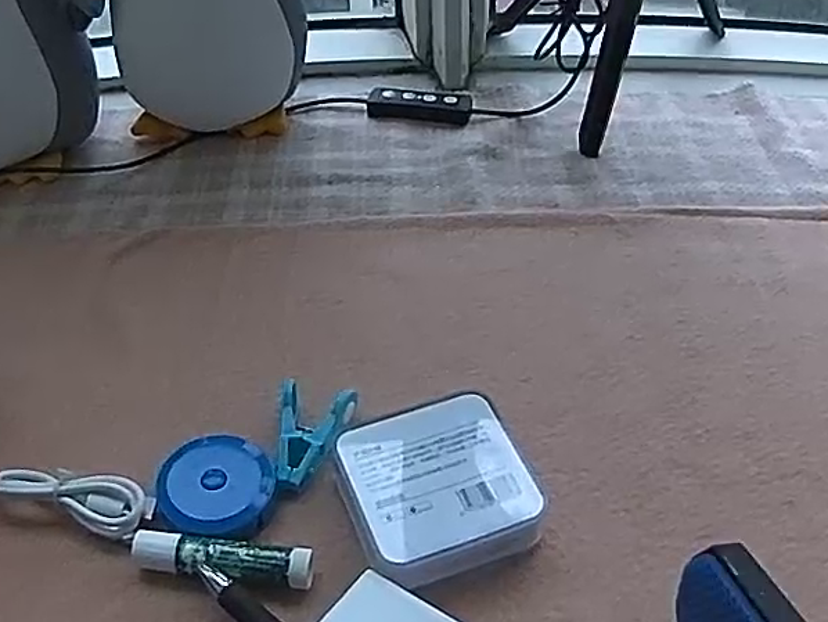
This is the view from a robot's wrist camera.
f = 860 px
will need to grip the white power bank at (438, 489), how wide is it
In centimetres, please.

About 6.9 centimetres.

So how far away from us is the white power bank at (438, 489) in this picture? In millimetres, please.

It's about 314 millimetres away.

